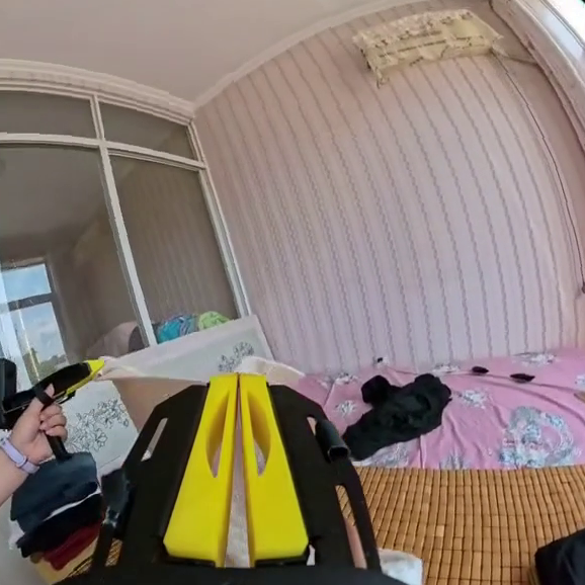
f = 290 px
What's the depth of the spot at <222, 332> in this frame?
Roughly 1.82 m.

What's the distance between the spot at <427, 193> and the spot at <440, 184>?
Roughly 0.10 m.

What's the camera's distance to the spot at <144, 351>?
Roughly 1.29 m.

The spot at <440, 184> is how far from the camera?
Roughly 1.61 m.

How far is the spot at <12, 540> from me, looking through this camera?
Roughly 0.33 m.

